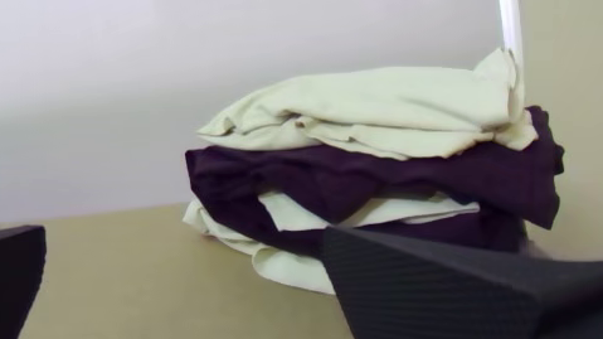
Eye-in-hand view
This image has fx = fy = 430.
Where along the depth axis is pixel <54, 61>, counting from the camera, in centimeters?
Estimated at 54.9 cm.
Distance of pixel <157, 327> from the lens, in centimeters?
31.0 cm from the camera.
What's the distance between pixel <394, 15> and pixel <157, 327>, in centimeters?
The distance is about 55.6 cm.
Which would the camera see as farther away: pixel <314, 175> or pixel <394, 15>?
My answer is pixel <394, 15>.
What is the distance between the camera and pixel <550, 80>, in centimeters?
Close to 72.3 cm.
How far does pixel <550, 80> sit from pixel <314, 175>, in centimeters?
Best guess: 64.4 cm.
